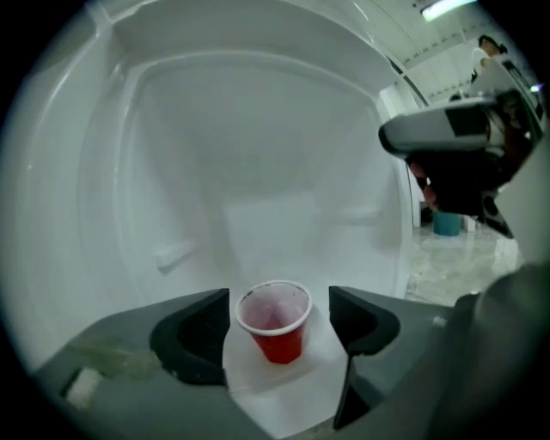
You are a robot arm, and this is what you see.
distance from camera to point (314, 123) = 402 mm
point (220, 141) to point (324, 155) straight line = 375 mm
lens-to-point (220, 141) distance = 390 mm
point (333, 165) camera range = 431 mm
